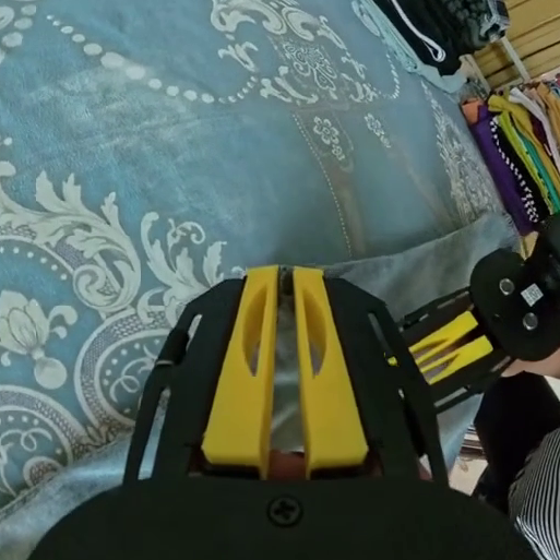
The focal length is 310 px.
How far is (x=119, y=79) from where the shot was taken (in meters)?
0.228

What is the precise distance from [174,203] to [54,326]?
13.6cm

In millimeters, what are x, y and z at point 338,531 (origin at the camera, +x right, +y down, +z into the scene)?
(10, 45, 43)

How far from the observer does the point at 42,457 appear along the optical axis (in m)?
0.153

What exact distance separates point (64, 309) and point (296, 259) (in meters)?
0.214

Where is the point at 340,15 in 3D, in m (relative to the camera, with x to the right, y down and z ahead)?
(0.125, -0.557, 0.499)

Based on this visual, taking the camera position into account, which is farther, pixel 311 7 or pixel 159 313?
pixel 311 7

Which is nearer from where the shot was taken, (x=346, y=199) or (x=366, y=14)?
(x=346, y=199)

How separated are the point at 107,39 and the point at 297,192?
0.264 meters

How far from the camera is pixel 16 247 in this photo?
16.9cm

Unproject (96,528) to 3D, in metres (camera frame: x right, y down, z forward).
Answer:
(-0.035, 0.048, 0.041)

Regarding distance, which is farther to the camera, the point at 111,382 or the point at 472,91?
the point at 472,91

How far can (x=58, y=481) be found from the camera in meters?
0.138

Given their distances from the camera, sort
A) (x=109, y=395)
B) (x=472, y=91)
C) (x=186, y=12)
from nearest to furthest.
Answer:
(x=109, y=395)
(x=186, y=12)
(x=472, y=91)

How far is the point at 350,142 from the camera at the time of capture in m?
0.406

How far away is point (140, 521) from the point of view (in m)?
0.044

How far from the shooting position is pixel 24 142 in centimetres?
17.7

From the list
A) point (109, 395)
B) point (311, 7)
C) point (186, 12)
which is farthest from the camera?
point (311, 7)

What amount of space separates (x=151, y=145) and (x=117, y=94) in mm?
64

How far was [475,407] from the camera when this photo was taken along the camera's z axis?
0.438 meters

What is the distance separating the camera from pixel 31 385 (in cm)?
16.1

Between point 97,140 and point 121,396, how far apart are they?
0.669 ft

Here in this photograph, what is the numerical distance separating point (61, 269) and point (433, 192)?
0.587 meters
